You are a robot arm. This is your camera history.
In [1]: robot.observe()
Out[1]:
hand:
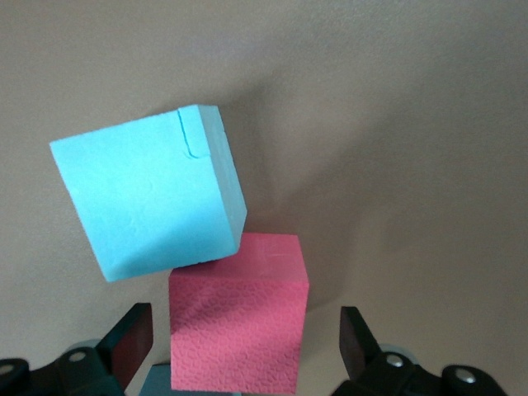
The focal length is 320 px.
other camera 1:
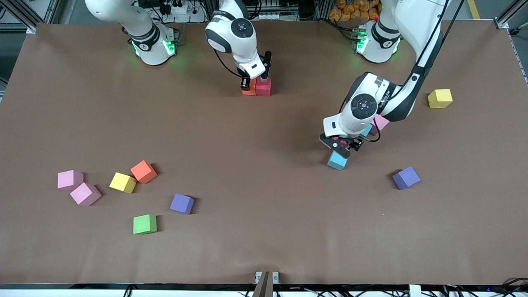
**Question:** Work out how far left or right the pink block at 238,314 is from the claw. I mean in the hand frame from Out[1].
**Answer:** left 0.2 cm

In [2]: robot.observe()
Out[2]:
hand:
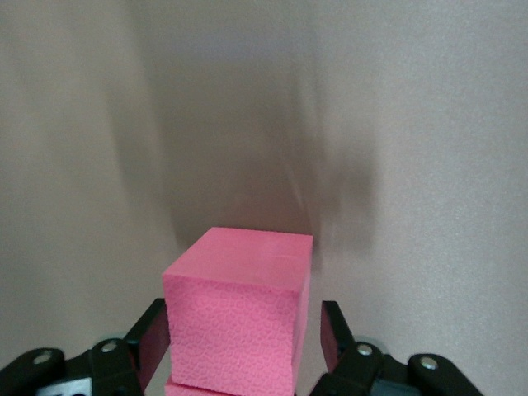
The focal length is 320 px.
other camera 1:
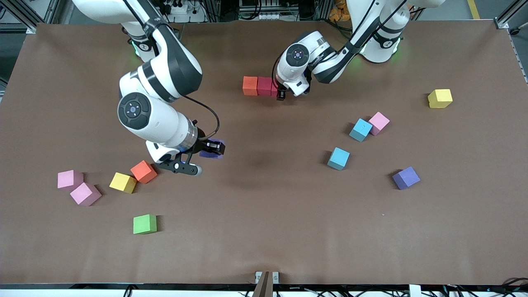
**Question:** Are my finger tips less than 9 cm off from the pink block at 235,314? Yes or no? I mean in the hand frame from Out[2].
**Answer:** yes

